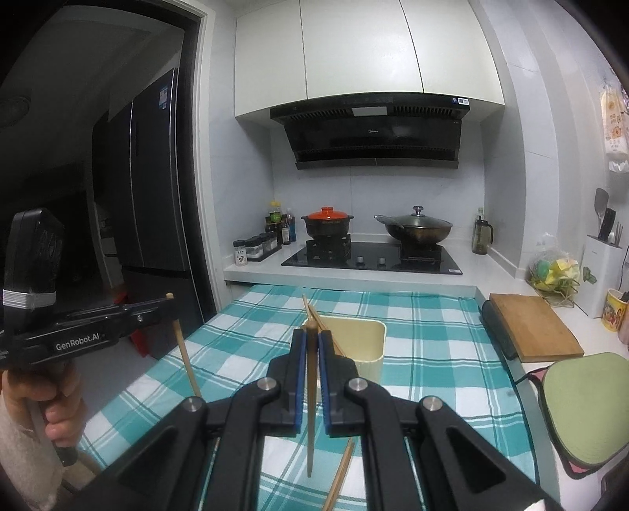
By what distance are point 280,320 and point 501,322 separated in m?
0.636

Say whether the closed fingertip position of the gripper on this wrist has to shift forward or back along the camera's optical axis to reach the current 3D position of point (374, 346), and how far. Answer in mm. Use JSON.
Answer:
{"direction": "forward", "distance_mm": 342}

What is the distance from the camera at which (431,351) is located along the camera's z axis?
51.4 cm

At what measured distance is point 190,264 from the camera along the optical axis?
100.2 centimetres

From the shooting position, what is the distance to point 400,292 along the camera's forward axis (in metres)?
0.802

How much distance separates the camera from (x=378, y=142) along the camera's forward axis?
3.360ft

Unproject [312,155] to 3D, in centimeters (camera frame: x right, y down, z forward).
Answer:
(1.1, -62.3, 119.2)

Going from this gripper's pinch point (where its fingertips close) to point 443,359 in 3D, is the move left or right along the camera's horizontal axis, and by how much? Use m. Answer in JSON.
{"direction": "right", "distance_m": 0.310}

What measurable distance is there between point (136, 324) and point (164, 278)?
46.86 inches

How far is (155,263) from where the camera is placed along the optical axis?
1.131m

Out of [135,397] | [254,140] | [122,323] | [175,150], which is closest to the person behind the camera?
[122,323]

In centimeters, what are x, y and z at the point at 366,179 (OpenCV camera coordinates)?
(31.2, -51.6, 124.7)

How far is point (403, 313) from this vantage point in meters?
0.694

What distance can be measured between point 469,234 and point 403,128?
0.687 m

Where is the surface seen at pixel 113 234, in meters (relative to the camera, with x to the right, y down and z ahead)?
(-1.368, -0.259, 1.253)

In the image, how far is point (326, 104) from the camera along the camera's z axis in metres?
0.844

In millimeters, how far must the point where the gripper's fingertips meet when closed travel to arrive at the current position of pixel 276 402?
62

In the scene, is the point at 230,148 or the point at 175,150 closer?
the point at 175,150

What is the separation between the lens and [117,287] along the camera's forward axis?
168.2 centimetres

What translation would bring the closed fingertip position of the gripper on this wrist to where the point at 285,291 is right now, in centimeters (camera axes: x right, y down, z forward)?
(-9.5, 3.6, 77.3)

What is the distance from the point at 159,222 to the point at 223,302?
1.742 feet

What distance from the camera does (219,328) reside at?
0.686 meters

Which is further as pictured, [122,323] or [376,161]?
[376,161]

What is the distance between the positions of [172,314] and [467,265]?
1065 millimetres

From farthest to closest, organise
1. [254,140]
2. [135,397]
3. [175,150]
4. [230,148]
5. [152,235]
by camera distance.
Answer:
1. [254,140]
2. [152,235]
3. [230,148]
4. [175,150]
5. [135,397]

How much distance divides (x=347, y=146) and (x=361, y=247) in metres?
0.524

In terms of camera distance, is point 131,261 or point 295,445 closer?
point 295,445
